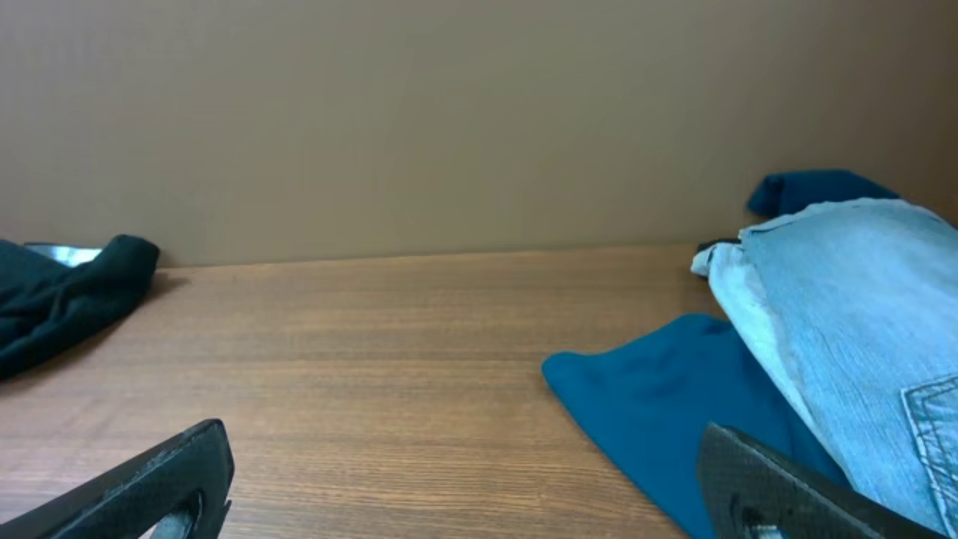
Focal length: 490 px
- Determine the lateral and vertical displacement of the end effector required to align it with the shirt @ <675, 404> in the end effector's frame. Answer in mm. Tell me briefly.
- Move 136 millimetres to the right and 151 millimetres down.
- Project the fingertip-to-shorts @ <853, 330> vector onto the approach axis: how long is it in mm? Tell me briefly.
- 198 millimetres more.
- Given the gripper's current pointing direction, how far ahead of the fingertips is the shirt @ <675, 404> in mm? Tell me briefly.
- That'd be 191 millimetres.
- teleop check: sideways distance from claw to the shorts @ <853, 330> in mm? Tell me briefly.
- For the shorts @ <853, 330>: 246 millimetres to the right.
